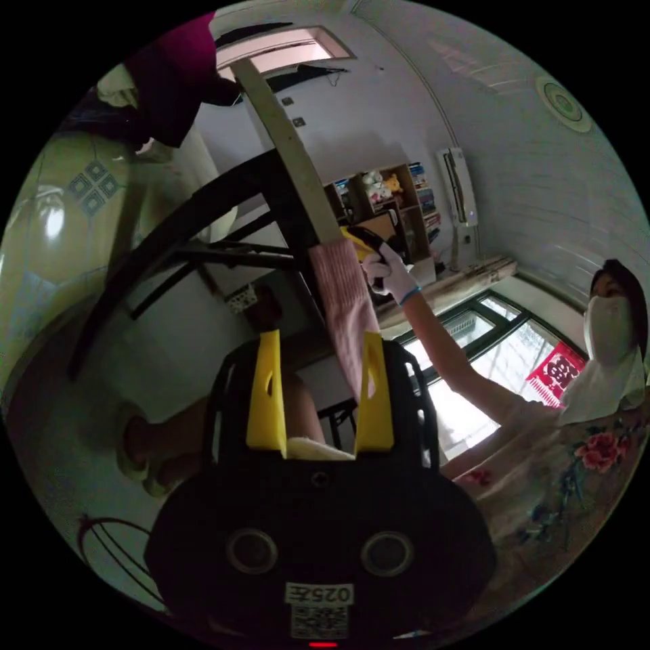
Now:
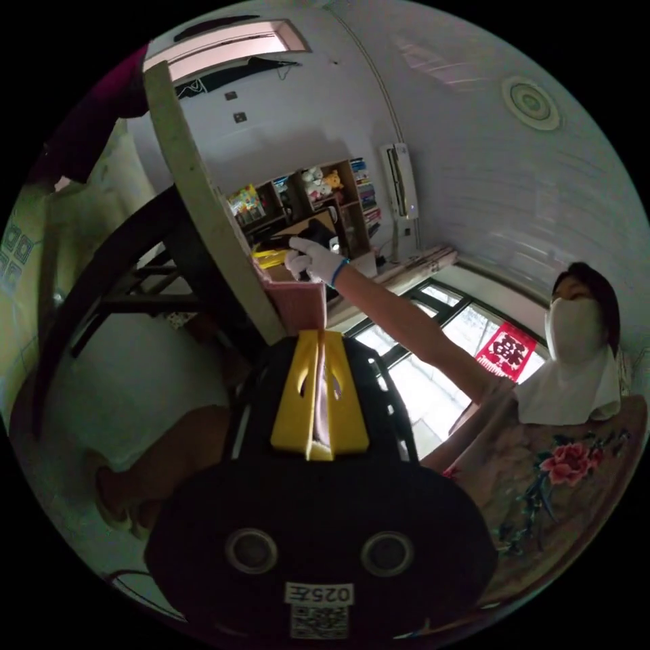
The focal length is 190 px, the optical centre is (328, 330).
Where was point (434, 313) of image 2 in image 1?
[491, 326]
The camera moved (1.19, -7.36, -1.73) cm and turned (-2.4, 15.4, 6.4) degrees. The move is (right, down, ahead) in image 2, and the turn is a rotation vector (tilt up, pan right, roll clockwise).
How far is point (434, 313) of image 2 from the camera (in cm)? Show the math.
Match in image 1: (491, 326)
Lens distortion: too large to triangulate
Depth by eye ≈ 196.5 cm
